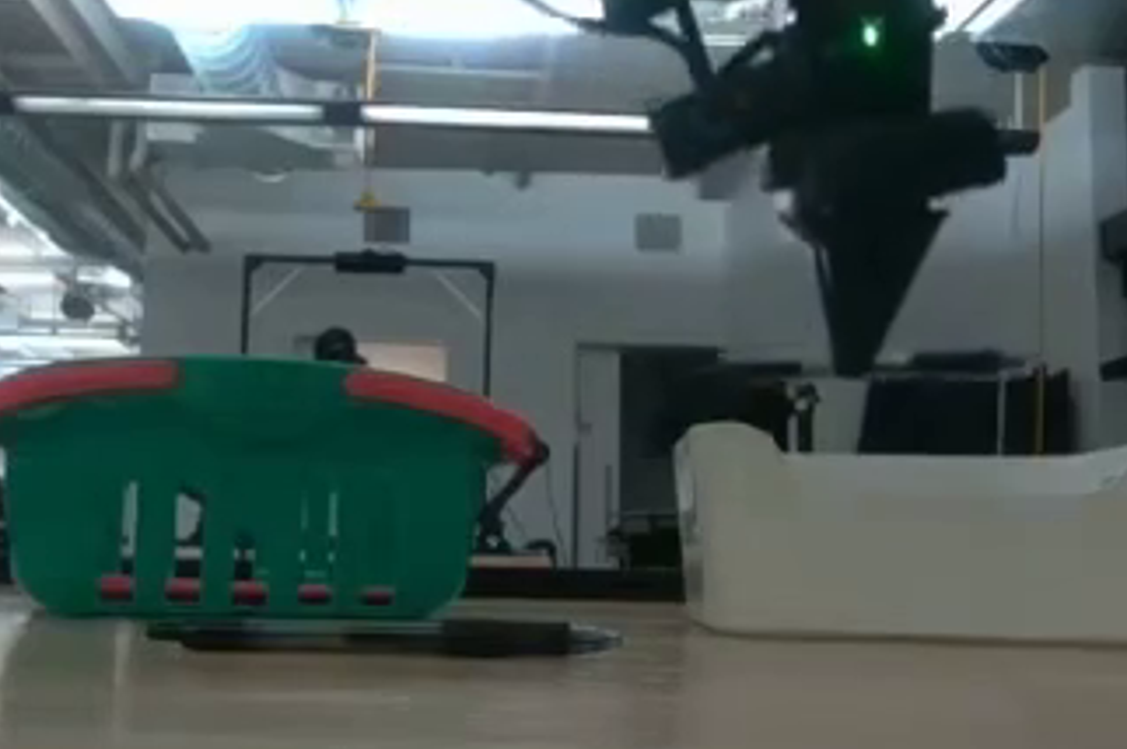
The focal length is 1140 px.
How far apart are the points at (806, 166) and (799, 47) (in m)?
0.066
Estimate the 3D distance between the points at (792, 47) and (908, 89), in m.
0.047
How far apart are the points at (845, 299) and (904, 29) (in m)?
0.104
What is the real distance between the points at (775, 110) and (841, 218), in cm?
5.0
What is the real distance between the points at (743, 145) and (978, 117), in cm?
9.5
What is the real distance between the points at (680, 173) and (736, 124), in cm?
3.3
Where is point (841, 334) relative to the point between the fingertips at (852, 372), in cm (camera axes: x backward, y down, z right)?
1.3, -1.5, -0.9
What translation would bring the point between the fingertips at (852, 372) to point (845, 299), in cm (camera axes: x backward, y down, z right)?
2.0, -2.9, -1.0
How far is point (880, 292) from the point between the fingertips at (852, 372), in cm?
3.9
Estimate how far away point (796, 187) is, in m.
0.492
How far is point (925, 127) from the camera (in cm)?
37.7
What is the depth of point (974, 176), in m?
0.378
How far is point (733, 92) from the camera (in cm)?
43.1
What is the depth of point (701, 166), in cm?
45.5
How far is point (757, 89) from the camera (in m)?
0.437
